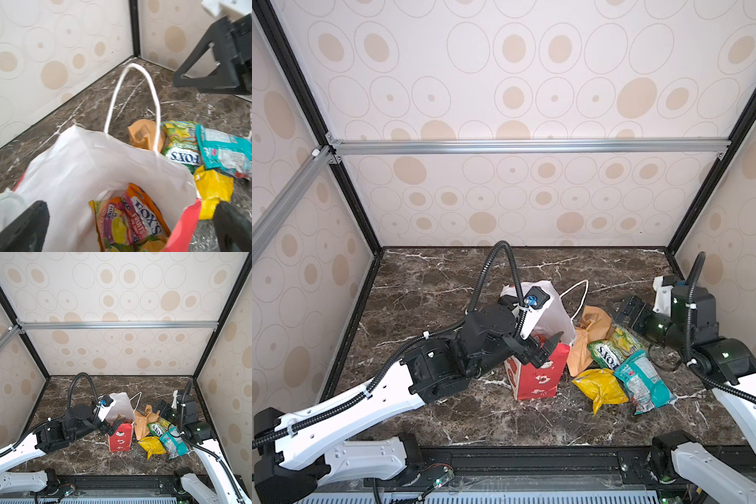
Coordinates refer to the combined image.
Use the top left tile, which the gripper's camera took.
What's the along-axis gap between the gripper tips and the teal packet at (226,151)? The teal packet at (226,151): 26.6 centimeters.
For alignment with the yellow packet at (213,190), would you move the gripper left or right? right
The gripper needs to line up with the teal packet at (226,151); what side-to-side move does that take? About 23.7 centimeters right, I think.
What distance along the pointing axis separates the jaws from the yellow packet at (213,190)? 18.2 centimeters forward.
